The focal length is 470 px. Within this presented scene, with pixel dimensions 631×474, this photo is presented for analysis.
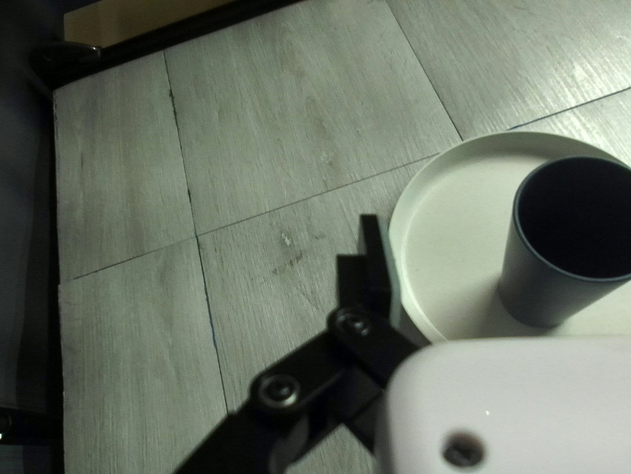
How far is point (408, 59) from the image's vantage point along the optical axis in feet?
1.894

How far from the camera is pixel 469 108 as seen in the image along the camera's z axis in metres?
0.528

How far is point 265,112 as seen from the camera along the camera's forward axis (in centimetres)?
58.2

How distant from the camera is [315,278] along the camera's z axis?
475mm

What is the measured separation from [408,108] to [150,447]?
0.440m

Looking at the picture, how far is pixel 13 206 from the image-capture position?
58.0cm

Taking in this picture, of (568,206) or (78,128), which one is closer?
(568,206)

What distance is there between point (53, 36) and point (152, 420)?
615 millimetres

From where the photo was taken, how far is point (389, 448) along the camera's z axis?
0.069 metres

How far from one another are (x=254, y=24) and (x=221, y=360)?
459 mm

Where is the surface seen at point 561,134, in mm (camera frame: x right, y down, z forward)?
(260, -109, 493)

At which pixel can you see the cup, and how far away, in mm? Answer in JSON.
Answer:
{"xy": [553, 293], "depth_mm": 308}

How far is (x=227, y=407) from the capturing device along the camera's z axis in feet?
1.424

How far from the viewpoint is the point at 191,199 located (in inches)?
21.47

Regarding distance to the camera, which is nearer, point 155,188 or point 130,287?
point 130,287

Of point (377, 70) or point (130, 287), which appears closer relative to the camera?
point (130, 287)

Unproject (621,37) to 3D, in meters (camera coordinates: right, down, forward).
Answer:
(0.351, -0.229, 0.532)

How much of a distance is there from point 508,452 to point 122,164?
23.60 inches
